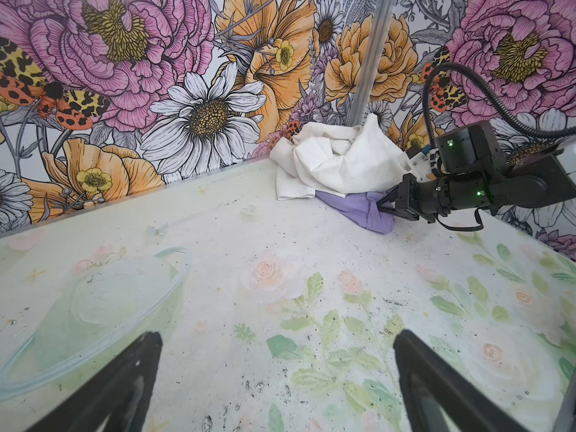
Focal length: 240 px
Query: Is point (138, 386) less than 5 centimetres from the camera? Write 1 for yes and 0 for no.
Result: 0
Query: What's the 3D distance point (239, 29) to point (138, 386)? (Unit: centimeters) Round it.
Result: 64
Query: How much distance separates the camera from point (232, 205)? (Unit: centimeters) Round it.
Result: 56
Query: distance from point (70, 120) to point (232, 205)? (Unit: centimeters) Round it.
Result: 34
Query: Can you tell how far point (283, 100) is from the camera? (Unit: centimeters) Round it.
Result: 71
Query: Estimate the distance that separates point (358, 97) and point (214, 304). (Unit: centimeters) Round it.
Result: 82
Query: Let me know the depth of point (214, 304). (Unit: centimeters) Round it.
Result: 39
